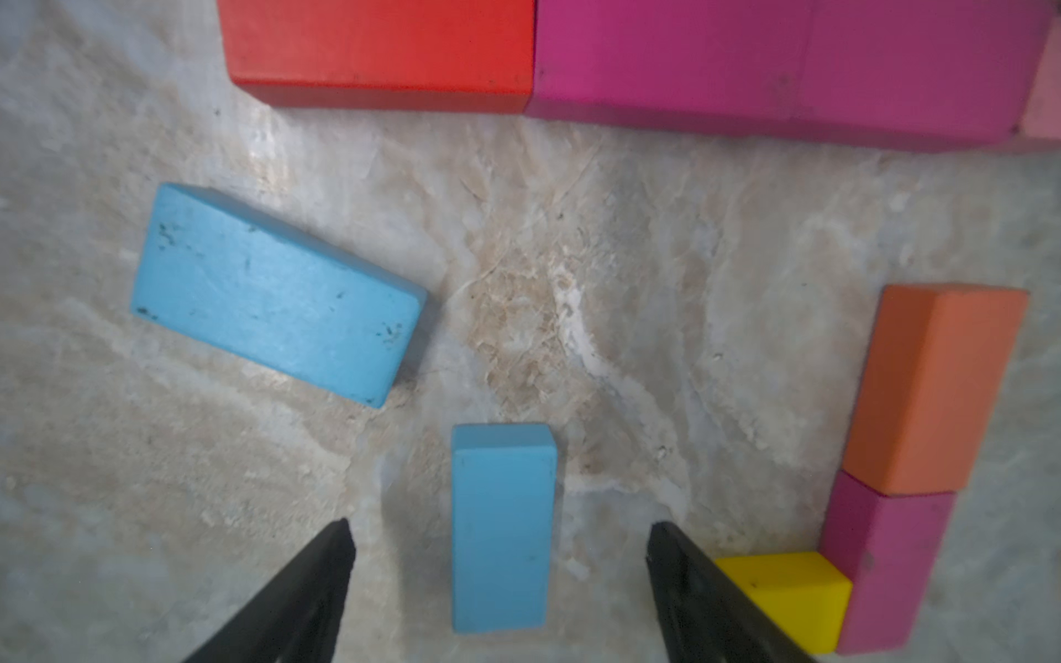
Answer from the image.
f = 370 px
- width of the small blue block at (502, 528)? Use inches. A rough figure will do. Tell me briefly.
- Something like 1 in.
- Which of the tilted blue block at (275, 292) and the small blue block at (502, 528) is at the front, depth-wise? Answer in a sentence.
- The tilted blue block is closer.
